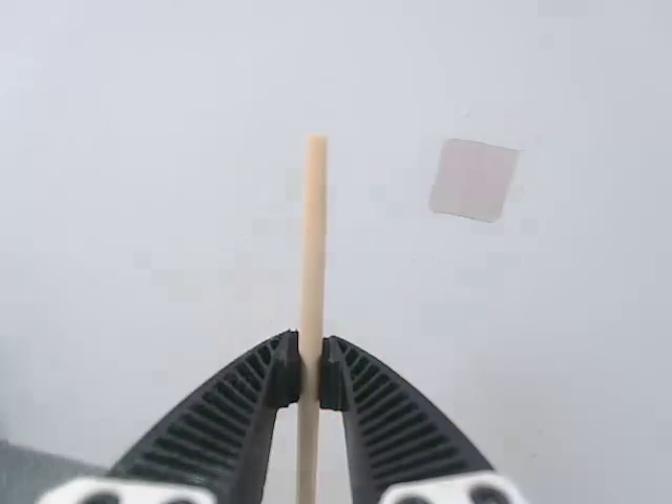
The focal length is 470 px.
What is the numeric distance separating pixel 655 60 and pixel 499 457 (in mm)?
363

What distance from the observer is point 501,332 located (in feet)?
1.379

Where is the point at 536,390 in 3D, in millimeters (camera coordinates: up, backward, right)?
(-124, -430, 172)

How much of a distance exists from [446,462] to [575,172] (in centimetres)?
34.3

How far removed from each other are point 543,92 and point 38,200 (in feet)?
1.571

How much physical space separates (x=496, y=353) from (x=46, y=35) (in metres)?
0.494

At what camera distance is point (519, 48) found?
350mm

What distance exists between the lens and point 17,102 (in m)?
0.450

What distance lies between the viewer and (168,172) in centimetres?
43.9

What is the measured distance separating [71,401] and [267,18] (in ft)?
1.560

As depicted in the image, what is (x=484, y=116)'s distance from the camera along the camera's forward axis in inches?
14.54

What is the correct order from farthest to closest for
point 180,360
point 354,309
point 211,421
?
1. point 180,360
2. point 354,309
3. point 211,421

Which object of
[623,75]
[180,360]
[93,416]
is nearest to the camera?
[623,75]

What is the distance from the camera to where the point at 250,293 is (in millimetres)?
461

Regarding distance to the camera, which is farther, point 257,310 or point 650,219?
point 257,310

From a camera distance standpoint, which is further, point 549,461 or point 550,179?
point 549,461

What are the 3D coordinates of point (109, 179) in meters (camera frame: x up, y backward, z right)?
(0.070, -0.454, -0.226)

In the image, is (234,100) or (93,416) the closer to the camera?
(234,100)

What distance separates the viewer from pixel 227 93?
16.00 inches

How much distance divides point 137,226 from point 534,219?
36.6 cm

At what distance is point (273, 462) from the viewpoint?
517mm

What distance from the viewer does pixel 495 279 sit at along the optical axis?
16.02 inches

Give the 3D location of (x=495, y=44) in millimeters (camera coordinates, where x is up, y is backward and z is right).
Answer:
(154, -353, 111)
